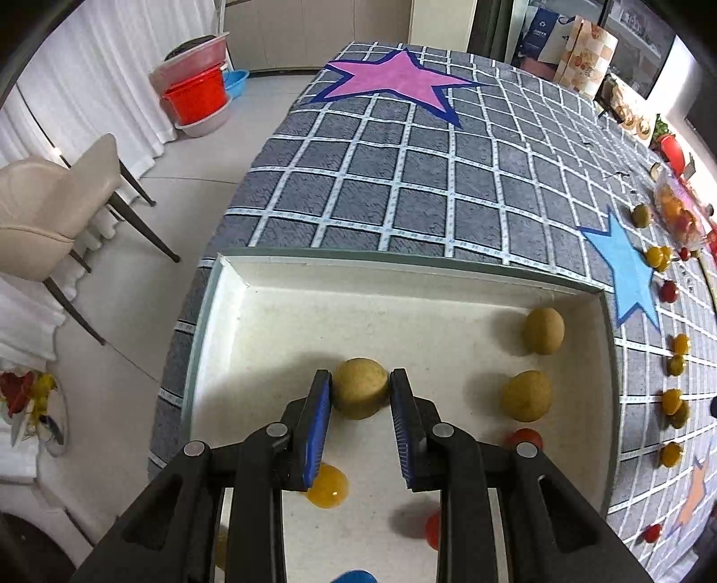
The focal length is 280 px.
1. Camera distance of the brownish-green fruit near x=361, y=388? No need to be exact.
109 millimeters or so.
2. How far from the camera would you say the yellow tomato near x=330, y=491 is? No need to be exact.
The camera is 97 millimeters from the yellow tomato near x=330, y=491.
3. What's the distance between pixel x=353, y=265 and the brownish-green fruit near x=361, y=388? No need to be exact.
I'd say 54 millimeters.
